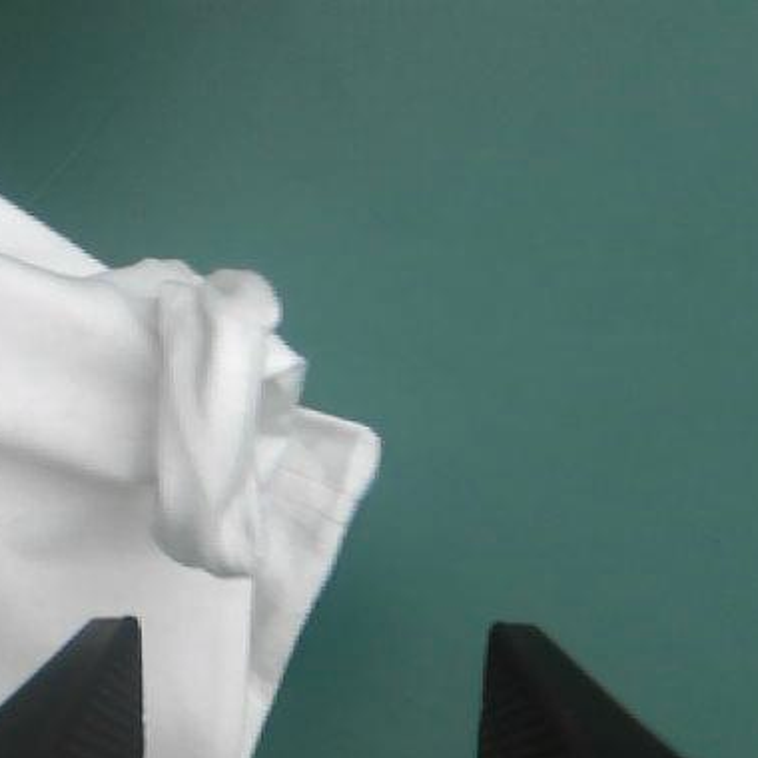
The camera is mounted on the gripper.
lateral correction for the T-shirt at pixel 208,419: left
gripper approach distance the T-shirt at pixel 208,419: 2.0 in
